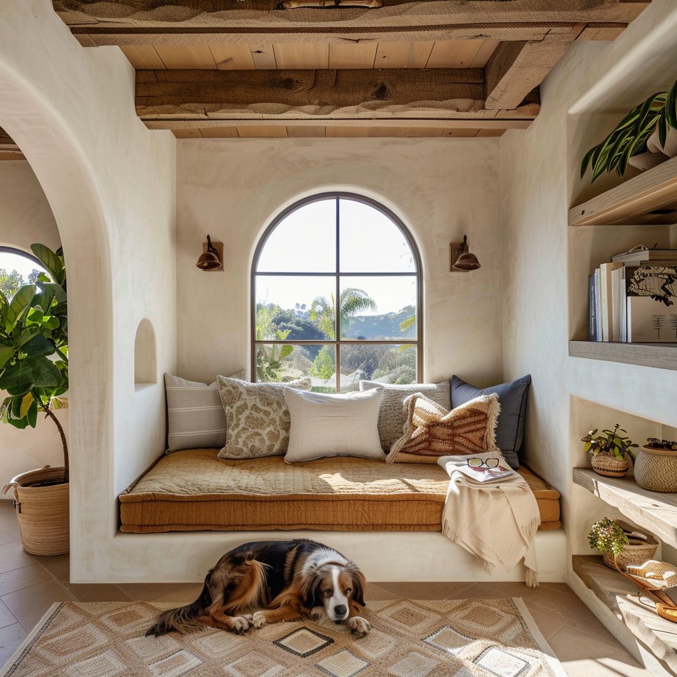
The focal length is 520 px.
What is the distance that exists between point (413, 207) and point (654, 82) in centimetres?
168

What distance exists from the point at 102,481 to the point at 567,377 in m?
2.32

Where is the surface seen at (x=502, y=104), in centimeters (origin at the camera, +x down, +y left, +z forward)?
(-124, -86, 276)

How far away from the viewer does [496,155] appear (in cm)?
364

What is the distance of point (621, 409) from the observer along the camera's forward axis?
2.08 meters

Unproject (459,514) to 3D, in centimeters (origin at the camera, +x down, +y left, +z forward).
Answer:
(85, -59, 254)

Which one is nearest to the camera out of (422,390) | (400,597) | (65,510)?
(400,597)

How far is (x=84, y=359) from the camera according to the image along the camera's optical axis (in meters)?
2.51

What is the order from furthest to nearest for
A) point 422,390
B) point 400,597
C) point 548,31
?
point 422,390 → point 400,597 → point 548,31

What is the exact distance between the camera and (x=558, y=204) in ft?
8.56

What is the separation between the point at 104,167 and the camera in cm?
244

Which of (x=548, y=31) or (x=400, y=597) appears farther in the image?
(x=400, y=597)

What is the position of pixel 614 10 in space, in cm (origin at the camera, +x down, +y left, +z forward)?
(-117, -99, 187)

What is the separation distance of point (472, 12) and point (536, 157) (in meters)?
1.21

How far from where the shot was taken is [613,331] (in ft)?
7.32

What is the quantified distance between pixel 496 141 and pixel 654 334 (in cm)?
206

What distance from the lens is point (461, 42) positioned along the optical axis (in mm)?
2531

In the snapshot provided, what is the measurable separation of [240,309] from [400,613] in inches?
86.1

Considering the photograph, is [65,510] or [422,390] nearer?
[65,510]

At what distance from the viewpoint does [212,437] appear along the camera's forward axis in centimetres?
337

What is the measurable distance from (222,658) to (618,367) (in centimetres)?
191

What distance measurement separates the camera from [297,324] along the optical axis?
3.81 m

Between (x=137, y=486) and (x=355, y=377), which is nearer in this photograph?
(x=137, y=486)
